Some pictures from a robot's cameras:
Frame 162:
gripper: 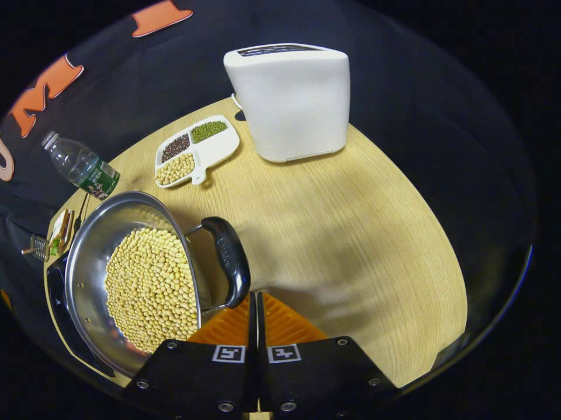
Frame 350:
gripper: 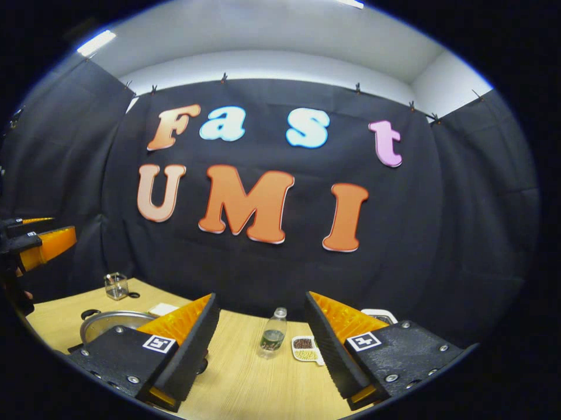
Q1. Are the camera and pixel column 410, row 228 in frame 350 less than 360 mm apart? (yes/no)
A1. no

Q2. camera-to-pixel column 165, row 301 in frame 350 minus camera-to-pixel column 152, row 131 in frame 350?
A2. -243 mm

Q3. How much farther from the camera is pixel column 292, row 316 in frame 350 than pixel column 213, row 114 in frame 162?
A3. 377 mm

